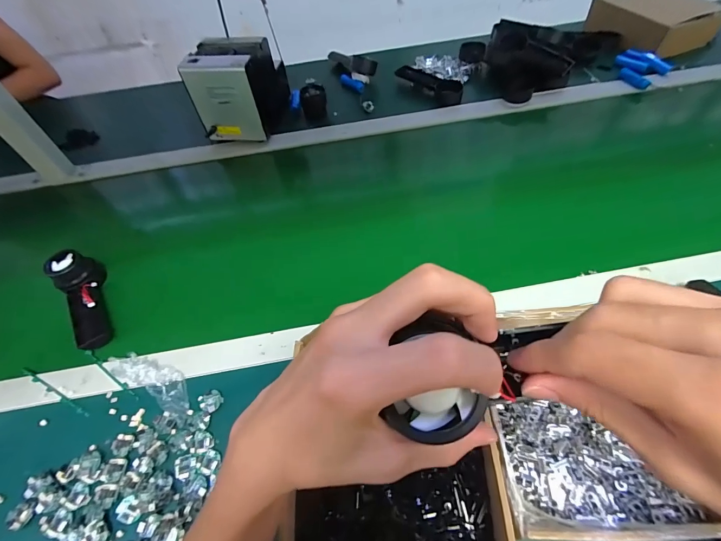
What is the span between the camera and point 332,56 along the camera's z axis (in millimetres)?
902

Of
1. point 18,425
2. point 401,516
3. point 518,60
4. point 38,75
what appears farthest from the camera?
point 38,75

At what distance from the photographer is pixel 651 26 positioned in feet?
2.59

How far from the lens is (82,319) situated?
48.4 centimetres

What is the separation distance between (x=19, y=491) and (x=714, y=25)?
1.48m

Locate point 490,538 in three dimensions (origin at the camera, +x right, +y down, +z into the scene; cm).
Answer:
(11.4, 23.5, 31.0)

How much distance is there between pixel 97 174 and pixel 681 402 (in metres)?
0.92

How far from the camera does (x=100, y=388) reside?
44.7 cm

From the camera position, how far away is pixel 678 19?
80.0 centimetres

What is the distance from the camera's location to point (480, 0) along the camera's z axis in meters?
2.14

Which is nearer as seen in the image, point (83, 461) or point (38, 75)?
point (83, 461)

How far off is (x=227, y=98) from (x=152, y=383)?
0.51 m

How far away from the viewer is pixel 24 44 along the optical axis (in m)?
0.94

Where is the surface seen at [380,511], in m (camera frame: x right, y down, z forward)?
(0.019, 0.221, 0.324)

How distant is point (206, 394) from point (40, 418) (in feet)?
0.66

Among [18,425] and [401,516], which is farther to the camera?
[18,425]

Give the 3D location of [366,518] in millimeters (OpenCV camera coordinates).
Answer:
(6, 227, 322)

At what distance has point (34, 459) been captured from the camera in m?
0.40

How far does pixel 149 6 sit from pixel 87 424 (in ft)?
7.14

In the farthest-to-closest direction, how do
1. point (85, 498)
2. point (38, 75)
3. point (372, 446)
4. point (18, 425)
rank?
1. point (38, 75)
2. point (18, 425)
3. point (85, 498)
4. point (372, 446)

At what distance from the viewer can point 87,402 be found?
439mm

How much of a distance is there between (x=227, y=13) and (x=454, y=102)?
144.4 cm

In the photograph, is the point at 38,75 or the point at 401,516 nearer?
the point at 401,516
